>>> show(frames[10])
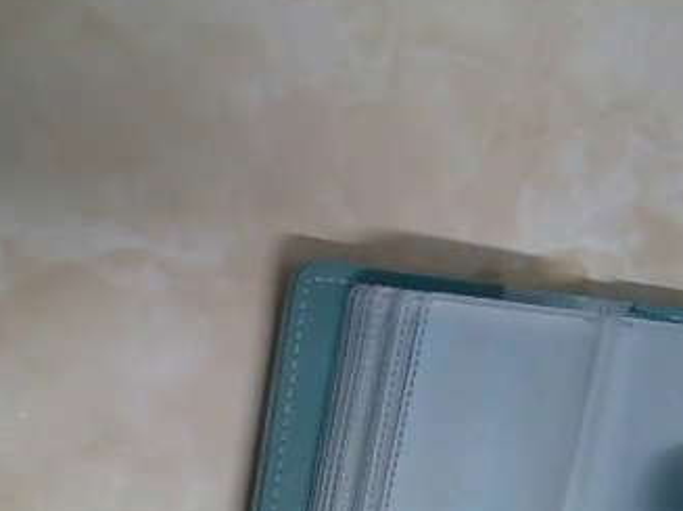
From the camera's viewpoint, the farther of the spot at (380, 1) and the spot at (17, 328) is the spot at (380, 1).
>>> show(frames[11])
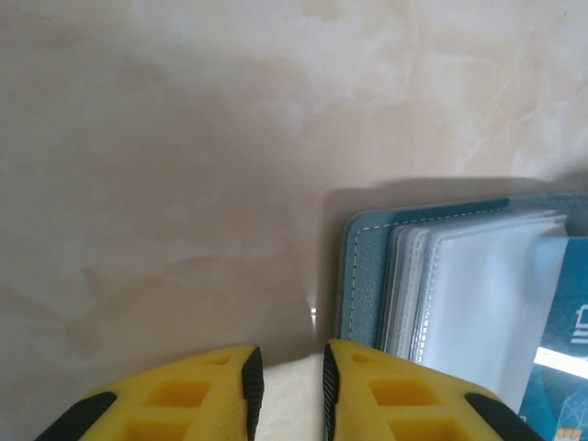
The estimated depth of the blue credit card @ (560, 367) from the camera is 12 centimeters.
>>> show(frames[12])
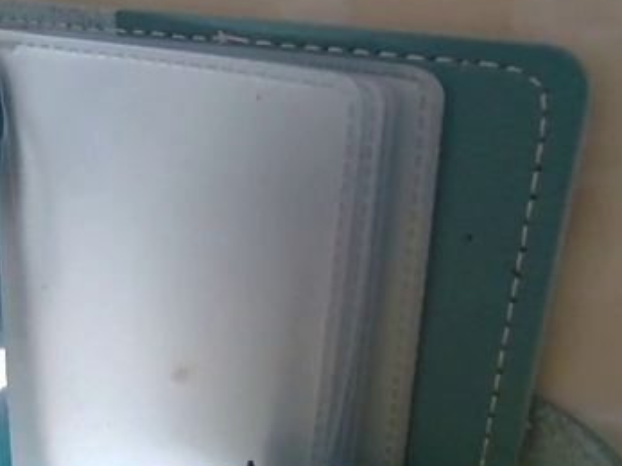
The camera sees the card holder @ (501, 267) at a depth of 8 centimeters.
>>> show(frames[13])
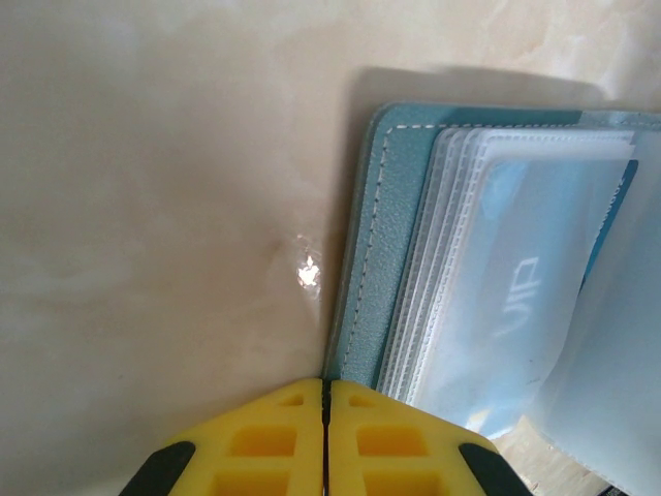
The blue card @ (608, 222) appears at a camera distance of 10 centimeters.
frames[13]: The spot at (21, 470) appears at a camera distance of 6 centimeters.
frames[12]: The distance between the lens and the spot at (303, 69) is 8 centimeters.
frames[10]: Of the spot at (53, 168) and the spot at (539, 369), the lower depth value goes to the spot at (53, 168).
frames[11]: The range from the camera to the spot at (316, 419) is 10 centimeters.
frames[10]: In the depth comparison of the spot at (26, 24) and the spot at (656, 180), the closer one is the spot at (26, 24).
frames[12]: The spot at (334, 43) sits 8 centimeters from the camera.
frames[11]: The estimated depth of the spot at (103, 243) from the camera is 7 centimeters.
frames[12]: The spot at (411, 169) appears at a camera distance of 8 centimeters.
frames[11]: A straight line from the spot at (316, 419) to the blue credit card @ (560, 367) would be 9 centimeters long.
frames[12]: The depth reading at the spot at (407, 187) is 8 centimeters.
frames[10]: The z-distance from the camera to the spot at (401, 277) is 17 centimeters.
